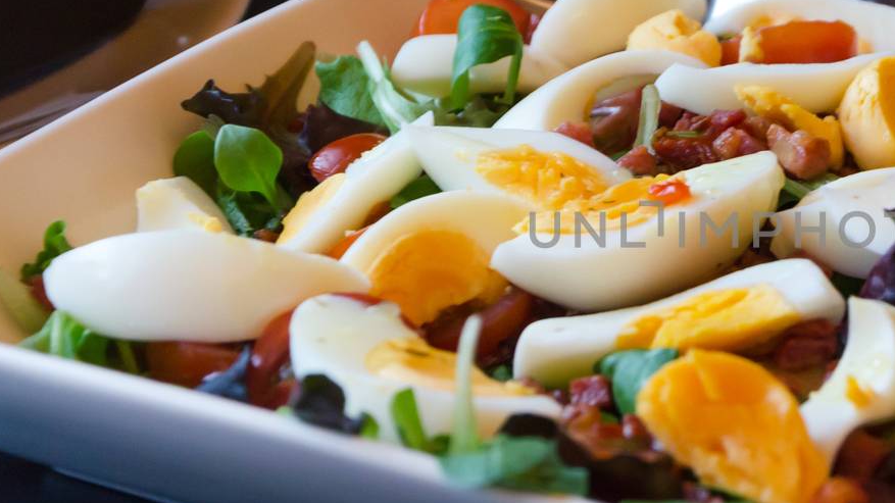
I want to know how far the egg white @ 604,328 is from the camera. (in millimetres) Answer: Looks like 416 mm.
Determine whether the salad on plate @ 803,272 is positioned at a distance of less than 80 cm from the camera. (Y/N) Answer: Y
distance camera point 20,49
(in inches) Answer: It's about 20.3 in away.
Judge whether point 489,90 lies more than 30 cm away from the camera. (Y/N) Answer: Y
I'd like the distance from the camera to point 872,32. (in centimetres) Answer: It's roughly 53.2 cm from the lens.
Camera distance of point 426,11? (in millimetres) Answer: Looks like 547 mm.
